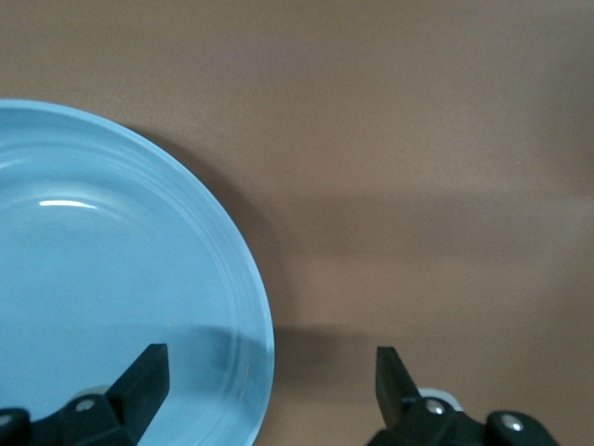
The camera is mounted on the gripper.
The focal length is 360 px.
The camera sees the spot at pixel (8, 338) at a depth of 16.8 cm.
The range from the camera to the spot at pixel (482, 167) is 16.5 cm.
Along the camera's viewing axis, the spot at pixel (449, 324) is 17.5 cm out.
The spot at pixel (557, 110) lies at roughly 16.2 cm from the camera.
